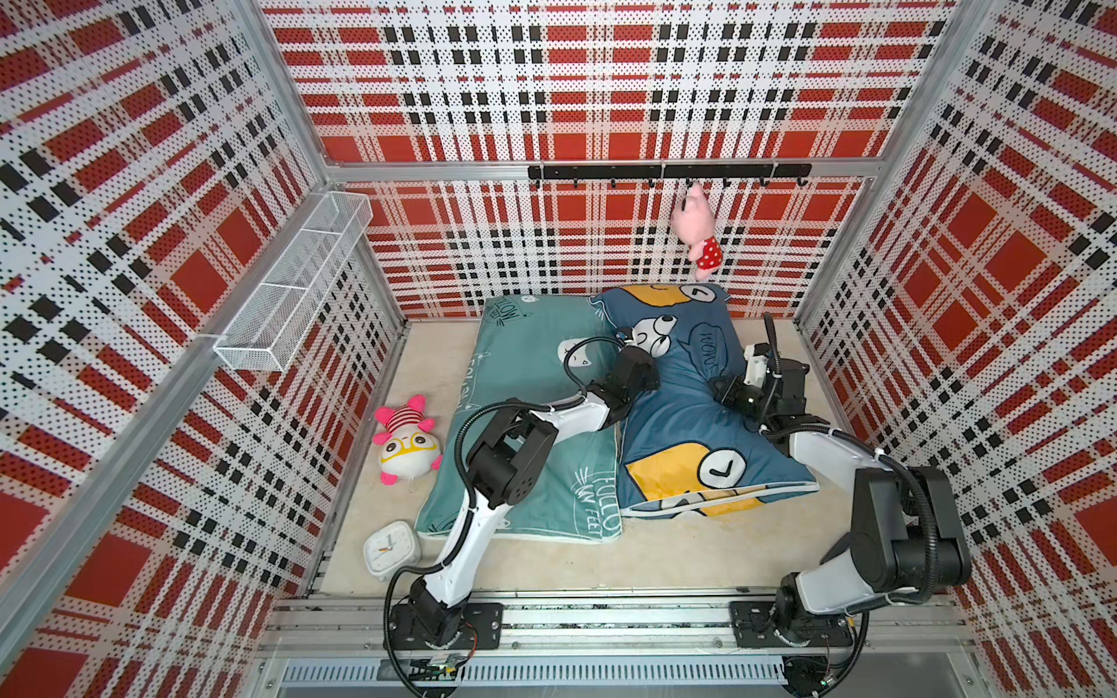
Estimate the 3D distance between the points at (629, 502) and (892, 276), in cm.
74.1
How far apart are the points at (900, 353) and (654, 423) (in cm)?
53.7
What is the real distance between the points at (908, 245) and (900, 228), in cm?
4.6
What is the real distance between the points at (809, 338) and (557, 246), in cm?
78.3
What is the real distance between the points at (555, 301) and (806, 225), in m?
0.661
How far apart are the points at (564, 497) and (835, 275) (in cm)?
88.7
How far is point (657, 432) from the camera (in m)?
0.878
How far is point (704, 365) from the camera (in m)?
0.945
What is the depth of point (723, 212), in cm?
102.5
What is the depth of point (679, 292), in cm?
109.4
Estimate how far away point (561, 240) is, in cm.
109.1
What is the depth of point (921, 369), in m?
0.841
